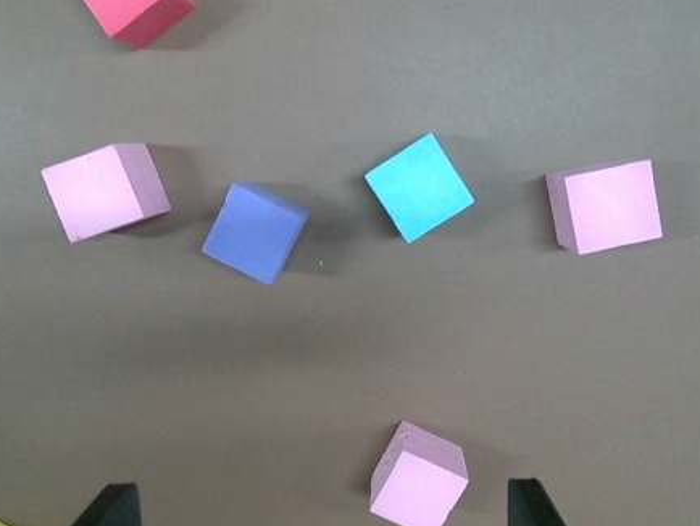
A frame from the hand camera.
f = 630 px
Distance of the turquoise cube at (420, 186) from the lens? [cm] It's 45.8 centimeters away.
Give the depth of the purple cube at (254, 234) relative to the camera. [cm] Roughly 47.2 centimeters from the viewpoint.
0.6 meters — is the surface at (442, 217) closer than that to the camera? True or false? True.
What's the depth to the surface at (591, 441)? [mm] Maybe 544 millimeters.
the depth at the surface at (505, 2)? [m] That's 0.485 meters.
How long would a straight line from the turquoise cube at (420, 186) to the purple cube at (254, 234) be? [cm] I'd say 12.9 centimeters.
